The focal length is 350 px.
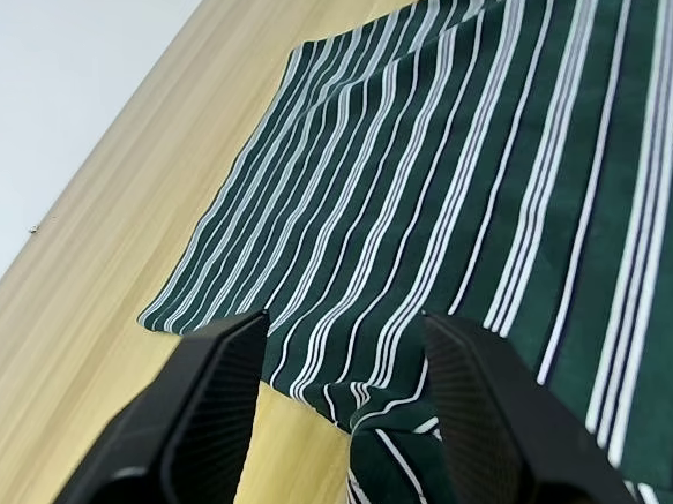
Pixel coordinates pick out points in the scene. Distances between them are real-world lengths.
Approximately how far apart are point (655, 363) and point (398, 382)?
84 mm

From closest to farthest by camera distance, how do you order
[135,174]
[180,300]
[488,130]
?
[488,130]
[180,300]
[135,174]

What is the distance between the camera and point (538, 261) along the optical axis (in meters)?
0.142

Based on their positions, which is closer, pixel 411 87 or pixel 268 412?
pixel 268 412

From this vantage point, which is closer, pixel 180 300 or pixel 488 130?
pixel 488 130

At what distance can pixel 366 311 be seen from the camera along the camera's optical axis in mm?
167

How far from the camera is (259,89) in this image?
389 mm

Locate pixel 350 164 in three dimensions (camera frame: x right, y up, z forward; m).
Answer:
(0.009, 0.058, 0.241)

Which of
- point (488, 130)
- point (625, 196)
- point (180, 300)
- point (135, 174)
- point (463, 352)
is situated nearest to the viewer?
point (463, 352)

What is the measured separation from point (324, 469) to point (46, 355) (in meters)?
0.342

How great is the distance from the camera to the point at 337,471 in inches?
5.40

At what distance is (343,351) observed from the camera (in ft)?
0.530

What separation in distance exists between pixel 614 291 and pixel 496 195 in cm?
6.3

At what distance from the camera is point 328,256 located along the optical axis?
0.204 meters

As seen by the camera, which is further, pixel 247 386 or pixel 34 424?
pixel 34 424

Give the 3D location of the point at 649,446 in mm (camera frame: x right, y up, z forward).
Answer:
(91, -57, 97)

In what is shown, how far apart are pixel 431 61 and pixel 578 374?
0.210 m

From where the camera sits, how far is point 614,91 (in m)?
0.163

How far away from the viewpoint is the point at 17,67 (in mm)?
577

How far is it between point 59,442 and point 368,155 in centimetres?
31.1

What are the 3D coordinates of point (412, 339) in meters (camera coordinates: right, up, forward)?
(0.033, -0.038, 0.148)

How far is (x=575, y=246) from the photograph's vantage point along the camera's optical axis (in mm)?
138

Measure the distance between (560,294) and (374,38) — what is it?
0.268 meters
